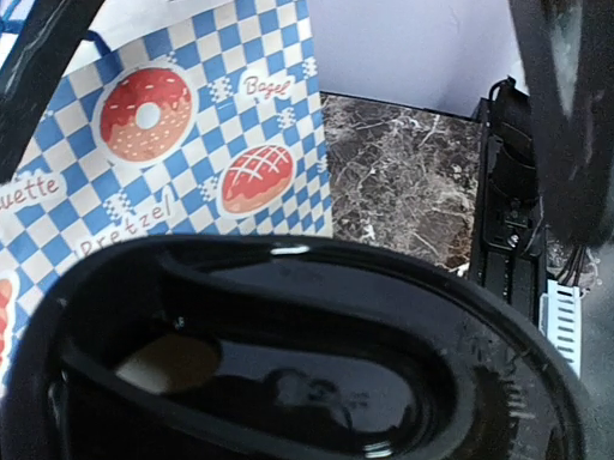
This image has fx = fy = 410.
Let me know the depth of the checked paper bag at (174, 141). A rough figure will do.
=> 0.18 m.
please estimate depth for the spot at (222, 133)
A rough figure will do.
=> 0.20 m.
Compare the spot at (256, 91) with the spot at (102, 236): which one is closer to the camera?
=> The spot at (102, 236).
What's the distance from my viewpoint to the spot at (383, 224)? A rough figure will do.
=> 0.44 m.
Distance from the spot at (102, 236) to the checked paper bag at (174, 141)? A rough figure will do.
=> 0.05 m.
How far is the spot at (444, 38) from the spot at (462, 102)? A rough figure will do.
=> 0.11 m.
